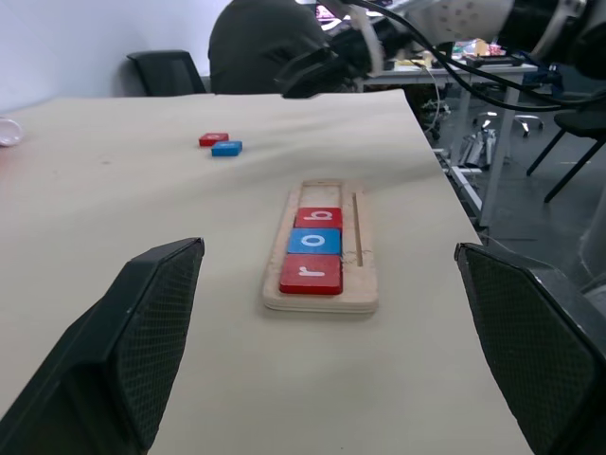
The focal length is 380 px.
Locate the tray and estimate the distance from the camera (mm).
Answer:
(321, 301), 186 mm

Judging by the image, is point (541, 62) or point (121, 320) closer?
point (121, 320)

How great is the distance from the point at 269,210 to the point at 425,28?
0.743ft

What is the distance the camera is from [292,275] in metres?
0.196

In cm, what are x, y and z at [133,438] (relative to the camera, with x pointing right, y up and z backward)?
(-2.9, -3.6, -6.4)

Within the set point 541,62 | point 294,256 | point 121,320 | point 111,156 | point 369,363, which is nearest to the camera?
point 121,320

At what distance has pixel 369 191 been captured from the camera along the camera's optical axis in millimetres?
328

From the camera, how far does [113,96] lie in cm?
96.1

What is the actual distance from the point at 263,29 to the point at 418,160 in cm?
69.3

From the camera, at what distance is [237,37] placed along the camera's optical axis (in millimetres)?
907

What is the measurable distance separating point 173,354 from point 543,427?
73 mm

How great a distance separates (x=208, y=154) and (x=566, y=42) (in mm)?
365

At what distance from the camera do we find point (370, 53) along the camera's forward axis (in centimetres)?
35.1

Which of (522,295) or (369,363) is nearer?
(522,295)

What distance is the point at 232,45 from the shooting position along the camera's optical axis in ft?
2.983

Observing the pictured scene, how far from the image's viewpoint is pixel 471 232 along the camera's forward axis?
0.255 meters

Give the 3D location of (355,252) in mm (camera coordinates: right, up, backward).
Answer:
(32, -13, -223)

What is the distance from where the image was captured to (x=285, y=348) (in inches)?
6.96
